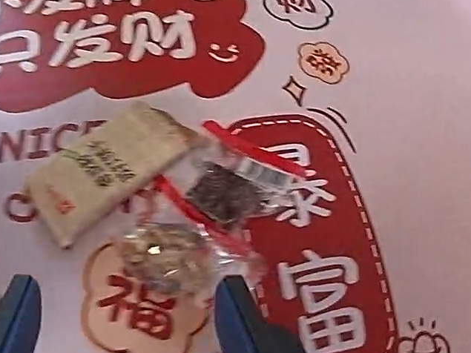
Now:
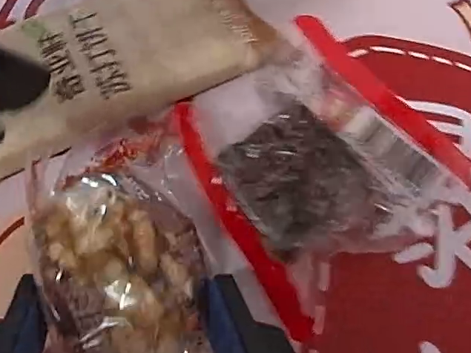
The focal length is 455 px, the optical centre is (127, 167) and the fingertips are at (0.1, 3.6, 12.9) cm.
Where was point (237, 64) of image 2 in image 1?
[180, 152]
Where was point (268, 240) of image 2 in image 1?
[217, 222]
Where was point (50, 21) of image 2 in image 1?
[78, 149]
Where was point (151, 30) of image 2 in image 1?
[134, 143]
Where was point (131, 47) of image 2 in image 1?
[128, 154]
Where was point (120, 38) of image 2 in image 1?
[120, 151]
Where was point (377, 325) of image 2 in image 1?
[278, 247]
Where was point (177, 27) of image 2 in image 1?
[146, 139]
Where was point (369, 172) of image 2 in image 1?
[254, 186]
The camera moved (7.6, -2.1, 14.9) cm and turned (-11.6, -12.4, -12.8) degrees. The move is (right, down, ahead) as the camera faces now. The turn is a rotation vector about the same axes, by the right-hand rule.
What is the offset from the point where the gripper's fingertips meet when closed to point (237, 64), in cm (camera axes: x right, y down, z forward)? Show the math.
Match in image 1: (180, 152)
Lens distortion: small
Corrected for the turn = (180, 152) rotated by (11.6, 12.4, 12.8) degrees = (299, 80)
Disparity in x = 299 − 237 = 62 px
Pixels from centre = 299 − 127 = 172 px
Depth = (focal length × move right − pixels from centre × move ahead) ÷ disparity = (455 × 7.6 − 172 × 14.9) ÷ 62 = (3458 − 2562.8) ÷ 62 = 895.2 ÷ 62 = 14.4 cm
Right of the camera ≈ 3.7 cm
Down from the camera ≈ -3.4 cm
From the fingertips = (right, down, depth) − fingertips = (3.7, -3.4, 14.4) − (0.1, 3.6, 12.9) = (3.6, -7.0, 1.5) cm
Between the fingers? no
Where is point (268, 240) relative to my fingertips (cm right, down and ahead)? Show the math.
Match in image 1: (217, 222)
Lens distortion: small
Corrected for the turn = (217, 222) rotated by (11.6, 12.4, 12.8) degrees = (319, 162)
Disparity in y = 162 − 240 = -78 px
Pixels from centre = 162 − 167 = -5 px
Depth = (focal length × move down − pixels from centre × move ahead) ÷ disparity = (455 × (-2.1) − (-5) × 14.9) ÷ (-78) = (-955.5 − (-74.5)) ÷ (-78) = -881 ÷ (-78) = 11.3 cm
Right of the camera ≈ 3.7 cm
Down from the camera ≈ 1.9 cm
From the fingertips = (right, down, depth) − fingertips = (3.7, 1.9, 11.3) − (0.1, 3.6, 12.9) = (3.6, -1.7, -1.6) cm
Between the fingers? no
